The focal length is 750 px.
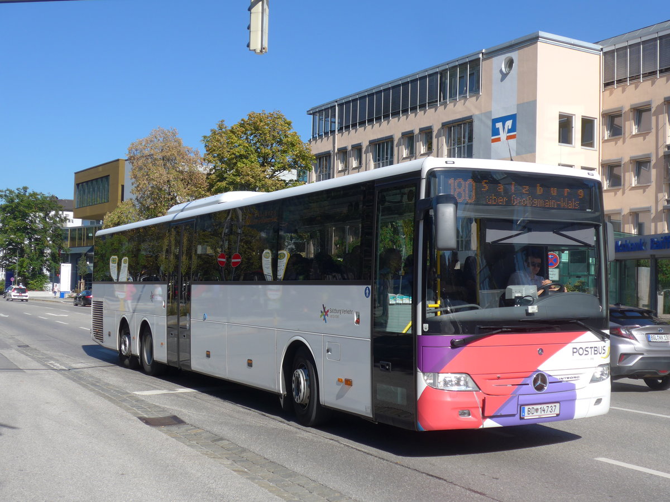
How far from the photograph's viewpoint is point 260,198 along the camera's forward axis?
10.8m

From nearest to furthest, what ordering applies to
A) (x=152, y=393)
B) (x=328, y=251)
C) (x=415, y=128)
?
(x=328, y=251) → (x=152, y=393) → (x=415, y=128)

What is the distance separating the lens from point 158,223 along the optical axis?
14.9m

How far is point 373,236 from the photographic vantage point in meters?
8.09

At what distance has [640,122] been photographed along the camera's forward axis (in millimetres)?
42312

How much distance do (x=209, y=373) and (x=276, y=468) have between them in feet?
17.4

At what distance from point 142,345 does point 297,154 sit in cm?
2323

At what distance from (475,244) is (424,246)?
51 cm

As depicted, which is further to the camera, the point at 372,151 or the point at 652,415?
the point at 372,151

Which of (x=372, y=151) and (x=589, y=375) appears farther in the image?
(x=372, y=151)

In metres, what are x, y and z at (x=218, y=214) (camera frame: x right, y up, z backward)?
(-1.90, 0.60, -12.14)

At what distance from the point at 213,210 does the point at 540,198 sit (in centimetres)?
626

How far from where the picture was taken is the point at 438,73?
4981cm

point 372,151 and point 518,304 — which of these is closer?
point 518,304

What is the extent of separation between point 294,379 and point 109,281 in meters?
9.65

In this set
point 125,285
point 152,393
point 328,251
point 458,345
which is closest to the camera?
point 458,345

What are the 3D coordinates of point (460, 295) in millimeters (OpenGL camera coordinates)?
(1203, -431, -7160)

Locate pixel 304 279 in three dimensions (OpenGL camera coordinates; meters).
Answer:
(-0.39, -0.36, -9.40)

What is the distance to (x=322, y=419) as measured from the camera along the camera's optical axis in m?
9.07

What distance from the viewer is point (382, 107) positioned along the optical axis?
54.9 m

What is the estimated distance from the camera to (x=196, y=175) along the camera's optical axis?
1748 inches

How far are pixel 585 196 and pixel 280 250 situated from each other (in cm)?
401

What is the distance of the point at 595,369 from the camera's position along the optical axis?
783cm
